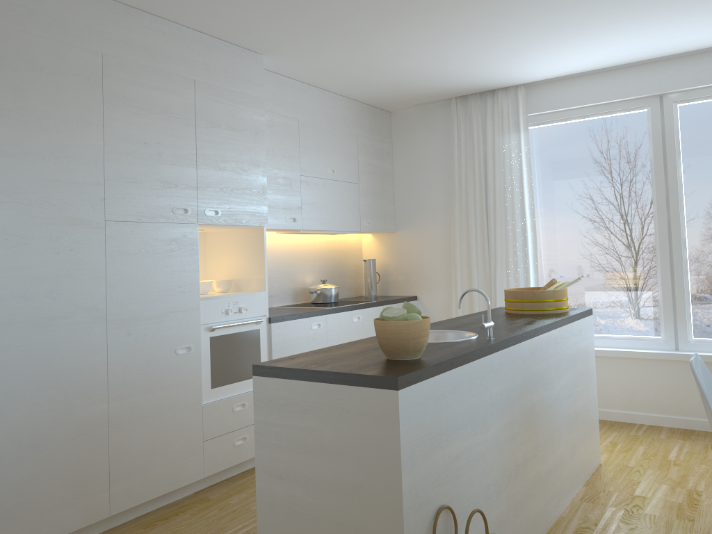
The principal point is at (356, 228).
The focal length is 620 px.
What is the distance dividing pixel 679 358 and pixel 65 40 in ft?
14.5

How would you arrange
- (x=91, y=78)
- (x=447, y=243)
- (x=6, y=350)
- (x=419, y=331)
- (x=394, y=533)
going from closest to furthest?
(x=394, y=533) < (x=419, y=331) < (x=6, y=350) < (x=91, y=78) < (x=447, y=243)

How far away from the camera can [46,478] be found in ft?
9.07

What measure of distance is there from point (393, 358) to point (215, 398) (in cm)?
184

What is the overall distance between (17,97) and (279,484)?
6.67ft

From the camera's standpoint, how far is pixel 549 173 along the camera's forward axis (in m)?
5.13

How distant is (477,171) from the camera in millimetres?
5316

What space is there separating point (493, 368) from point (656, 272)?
2789 mm

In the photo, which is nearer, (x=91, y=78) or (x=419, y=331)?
(x=419, y=331)

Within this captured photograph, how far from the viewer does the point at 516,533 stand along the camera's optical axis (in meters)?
2.58

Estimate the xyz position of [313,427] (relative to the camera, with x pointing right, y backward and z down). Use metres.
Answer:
(-0.14, -2.03, 0.66)

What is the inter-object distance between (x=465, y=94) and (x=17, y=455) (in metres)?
4.19

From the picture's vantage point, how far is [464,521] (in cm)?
218

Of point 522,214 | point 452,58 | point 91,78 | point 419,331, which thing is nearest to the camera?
point 419,331

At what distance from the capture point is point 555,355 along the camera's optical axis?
3.15 m

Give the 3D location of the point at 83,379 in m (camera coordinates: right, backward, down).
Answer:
(-1.30, -2.93, 0.72)

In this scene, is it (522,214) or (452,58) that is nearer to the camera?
(452,58)

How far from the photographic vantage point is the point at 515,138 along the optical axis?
16.9 ft

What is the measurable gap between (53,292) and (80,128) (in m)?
0.80

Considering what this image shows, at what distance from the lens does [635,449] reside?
402cm

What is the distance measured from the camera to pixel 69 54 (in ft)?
9.77

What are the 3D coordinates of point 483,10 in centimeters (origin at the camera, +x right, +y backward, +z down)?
(73, -351, -124)

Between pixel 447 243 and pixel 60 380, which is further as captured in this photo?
pixel 447 243
